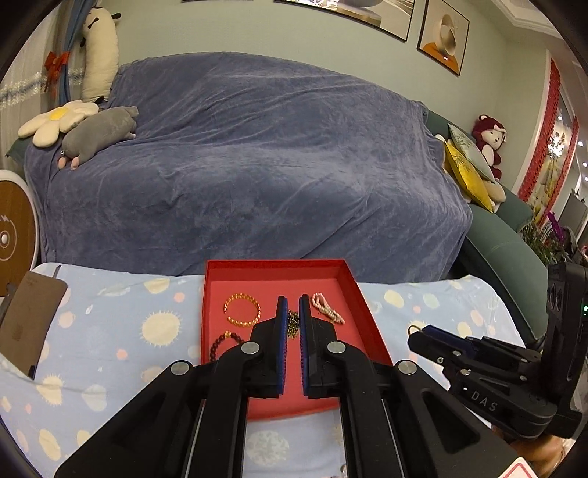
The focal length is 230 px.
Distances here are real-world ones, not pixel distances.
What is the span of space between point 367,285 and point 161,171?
0.732 metres

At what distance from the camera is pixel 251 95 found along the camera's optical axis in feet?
2.971

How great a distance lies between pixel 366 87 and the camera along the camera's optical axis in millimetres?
1112

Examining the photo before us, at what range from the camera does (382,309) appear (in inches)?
15.59

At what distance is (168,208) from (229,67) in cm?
89.2

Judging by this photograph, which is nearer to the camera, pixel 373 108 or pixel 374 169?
pixel 374 169

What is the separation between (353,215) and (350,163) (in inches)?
12.13

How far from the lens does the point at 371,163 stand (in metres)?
1.018

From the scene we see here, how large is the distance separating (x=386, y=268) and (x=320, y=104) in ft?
2.844

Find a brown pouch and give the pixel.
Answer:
[29,323]

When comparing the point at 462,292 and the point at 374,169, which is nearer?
the point at 462,292

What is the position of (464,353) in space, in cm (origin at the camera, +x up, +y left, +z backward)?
(-7.9, -12.7, -12.2)

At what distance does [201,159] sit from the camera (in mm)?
755

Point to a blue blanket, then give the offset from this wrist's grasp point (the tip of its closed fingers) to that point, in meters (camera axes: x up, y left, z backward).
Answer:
(238, 166), offset (0.320, 0.199, -0.619)

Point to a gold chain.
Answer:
[292, 326]

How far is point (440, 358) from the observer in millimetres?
132

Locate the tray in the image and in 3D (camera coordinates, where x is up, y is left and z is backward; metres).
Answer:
[276,263], at (-0.027, 0.032, -0.376)

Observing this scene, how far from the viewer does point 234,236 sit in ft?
2.549

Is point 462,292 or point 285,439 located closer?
point 285,439

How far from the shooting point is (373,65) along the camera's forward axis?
110.2 centimetres

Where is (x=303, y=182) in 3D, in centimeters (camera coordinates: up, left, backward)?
(22.6, -2.9, -77.0)
